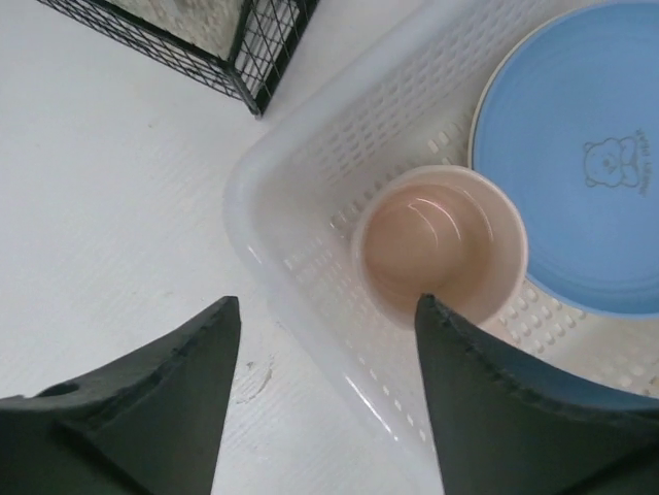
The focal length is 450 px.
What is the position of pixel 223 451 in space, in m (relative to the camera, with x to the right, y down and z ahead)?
(-0.078, 0.150, 0.326)

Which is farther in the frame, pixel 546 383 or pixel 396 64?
pixel 396 64

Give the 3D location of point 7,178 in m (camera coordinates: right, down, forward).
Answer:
(-0.234, -0.050, 0.322)

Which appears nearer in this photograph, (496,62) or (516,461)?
(516,461)

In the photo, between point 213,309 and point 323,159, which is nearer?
point 213,309

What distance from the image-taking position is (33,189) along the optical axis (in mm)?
322

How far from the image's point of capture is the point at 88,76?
1.049 ft

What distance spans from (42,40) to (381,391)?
335 millimetres

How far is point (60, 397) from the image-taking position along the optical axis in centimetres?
6.9

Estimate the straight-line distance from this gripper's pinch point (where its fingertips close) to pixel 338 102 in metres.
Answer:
0.116

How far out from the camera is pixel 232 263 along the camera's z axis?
12.68 inches

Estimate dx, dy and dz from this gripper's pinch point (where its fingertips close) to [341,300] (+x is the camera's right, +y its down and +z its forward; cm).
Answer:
(0.8, 1.3, 11.9)

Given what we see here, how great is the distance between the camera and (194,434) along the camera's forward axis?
0.098m

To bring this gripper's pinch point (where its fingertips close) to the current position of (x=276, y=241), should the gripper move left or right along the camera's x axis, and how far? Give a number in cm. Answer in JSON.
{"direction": "left", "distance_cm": 2.8}

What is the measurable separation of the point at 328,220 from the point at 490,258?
11.4 cm

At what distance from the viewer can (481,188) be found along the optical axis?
233mm

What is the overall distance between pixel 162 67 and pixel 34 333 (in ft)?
0.707

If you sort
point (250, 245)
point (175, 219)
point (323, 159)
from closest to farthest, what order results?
point (250, 245) → point (323, 159) → point (175, 219)

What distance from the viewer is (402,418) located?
0.743ft

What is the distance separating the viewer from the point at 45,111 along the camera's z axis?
1.052 ft

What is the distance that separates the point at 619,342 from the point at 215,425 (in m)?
0.295

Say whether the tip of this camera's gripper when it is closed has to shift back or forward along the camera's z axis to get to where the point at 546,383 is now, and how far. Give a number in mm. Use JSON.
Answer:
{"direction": "back", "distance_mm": 73}

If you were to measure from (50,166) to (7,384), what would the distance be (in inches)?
6.45

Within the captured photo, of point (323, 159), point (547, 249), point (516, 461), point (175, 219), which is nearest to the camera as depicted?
point (516, 461)

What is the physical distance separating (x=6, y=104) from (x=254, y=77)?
0.193m

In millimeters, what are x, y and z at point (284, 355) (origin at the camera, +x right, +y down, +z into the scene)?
(-33, 78, 324)

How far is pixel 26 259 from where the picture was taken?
0.324m
